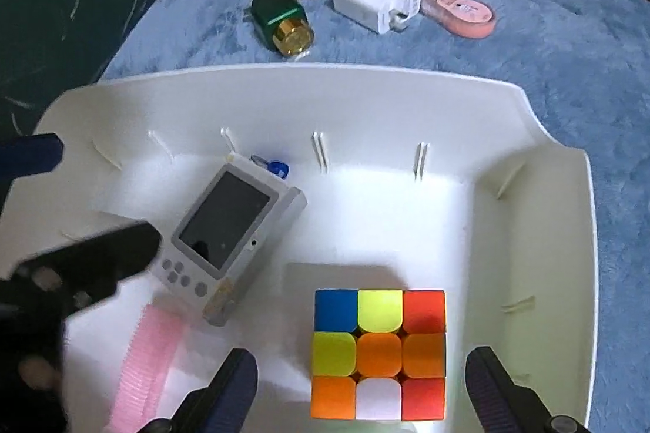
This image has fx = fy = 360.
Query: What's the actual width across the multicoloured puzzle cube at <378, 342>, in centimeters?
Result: around 5.2 centimeters
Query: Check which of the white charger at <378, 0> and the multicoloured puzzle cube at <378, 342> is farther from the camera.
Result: the white charger
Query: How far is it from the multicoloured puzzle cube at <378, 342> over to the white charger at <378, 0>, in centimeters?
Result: around 25.1 centimeters
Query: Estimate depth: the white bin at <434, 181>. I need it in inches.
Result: around 8.3 inches
